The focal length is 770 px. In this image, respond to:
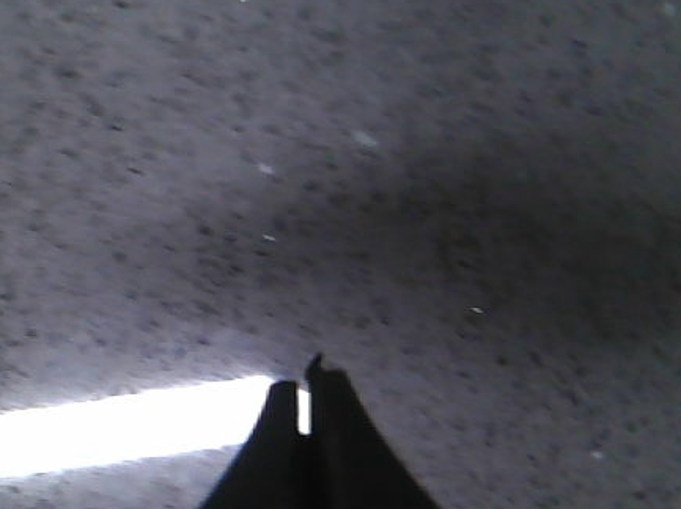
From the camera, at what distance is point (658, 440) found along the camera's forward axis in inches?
8.53

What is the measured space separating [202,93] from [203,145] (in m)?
0.01

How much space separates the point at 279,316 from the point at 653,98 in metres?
0.12

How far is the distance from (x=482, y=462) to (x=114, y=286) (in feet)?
0.37

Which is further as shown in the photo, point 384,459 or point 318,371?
point 318,371

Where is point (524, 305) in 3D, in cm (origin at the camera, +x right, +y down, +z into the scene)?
(5.0, 1.4, 21.5)

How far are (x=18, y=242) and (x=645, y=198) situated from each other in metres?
0.17

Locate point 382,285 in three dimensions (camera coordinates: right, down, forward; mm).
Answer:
(12, 8, 215)

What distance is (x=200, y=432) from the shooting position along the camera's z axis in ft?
0.71

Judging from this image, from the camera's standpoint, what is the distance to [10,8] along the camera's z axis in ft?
0.69

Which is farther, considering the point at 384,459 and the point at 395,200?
the point at 395,200

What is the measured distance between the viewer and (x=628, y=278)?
215mm

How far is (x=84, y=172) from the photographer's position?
0.701 feet

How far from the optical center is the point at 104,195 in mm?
214

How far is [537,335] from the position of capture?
21.6 centimetres

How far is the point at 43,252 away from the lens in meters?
0.21

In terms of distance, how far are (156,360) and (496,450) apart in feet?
0.32

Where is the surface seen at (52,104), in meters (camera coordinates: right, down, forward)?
(-0.081, -0.042, 0.213)

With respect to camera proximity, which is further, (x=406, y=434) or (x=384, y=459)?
(x=406, y=434)

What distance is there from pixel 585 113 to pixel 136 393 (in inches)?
5.73

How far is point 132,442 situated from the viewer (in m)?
0.22
